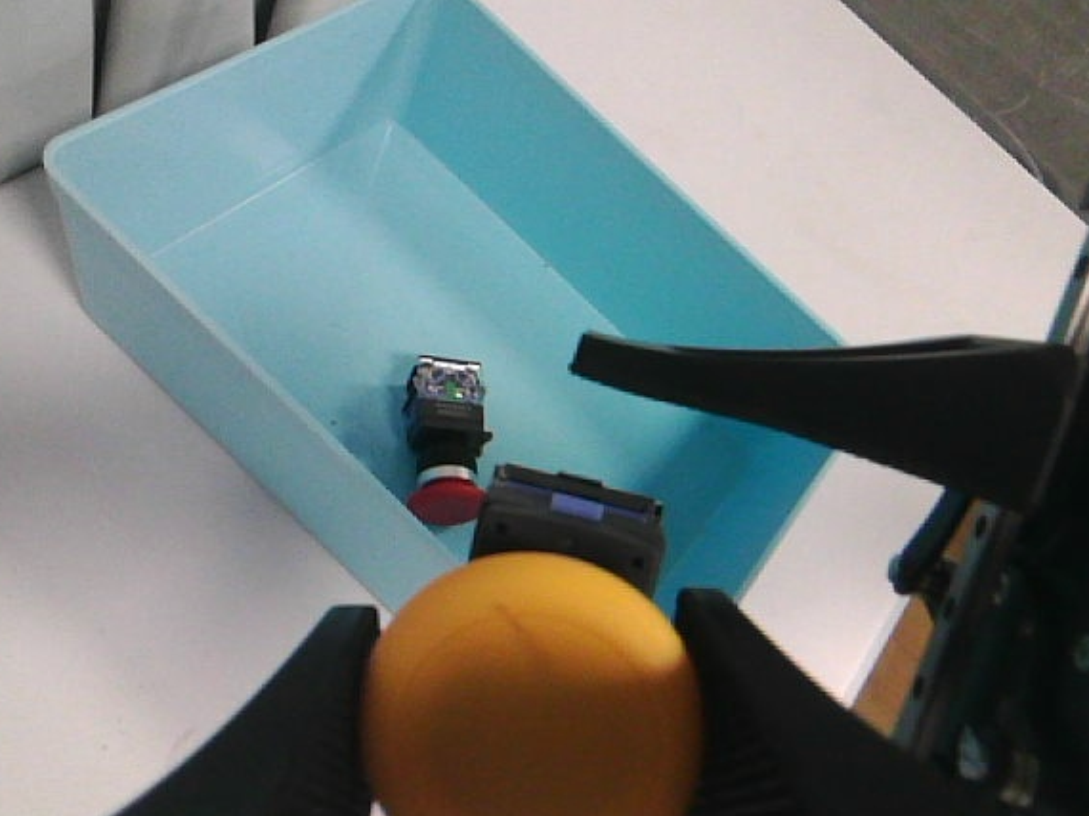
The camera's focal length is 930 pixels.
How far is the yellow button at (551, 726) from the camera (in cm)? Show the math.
True size ~ 3.6 cm
Endpoints: (363, 726), (700, 726)
Size in pixels = 700 - 363 = 337 px
Distance = focal length * true size / size in pixels = 930 * 3.6 / 337 = 9.9 cm
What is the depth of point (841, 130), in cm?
74.4
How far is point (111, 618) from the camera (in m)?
0.393
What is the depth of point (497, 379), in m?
0.512
